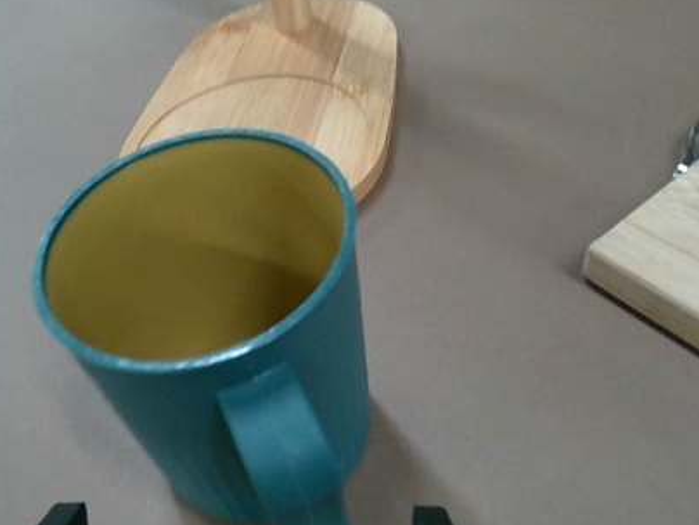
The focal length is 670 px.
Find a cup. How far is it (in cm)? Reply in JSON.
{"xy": [194, 279], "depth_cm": 22.4}
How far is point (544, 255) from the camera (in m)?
0.270
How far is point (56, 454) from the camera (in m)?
0.247
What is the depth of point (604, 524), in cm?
19.9
